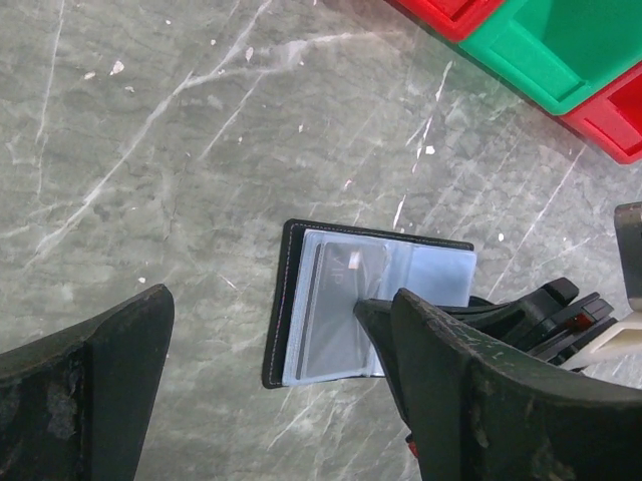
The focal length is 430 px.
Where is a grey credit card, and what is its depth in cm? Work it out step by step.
Pixel: (350, 265)
Edges: (333, 372), (353, 245)
Apparent size = √((353 - 333)² + (372 - 245)²) = 129 px
Physical size ≈ 8.6 cm
Depth = focal length · physical size / apparent size = 430 · 8.6 / 129 = 28.7 cm
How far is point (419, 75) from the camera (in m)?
0.289
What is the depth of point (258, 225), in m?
0.248
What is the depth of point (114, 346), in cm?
10.2
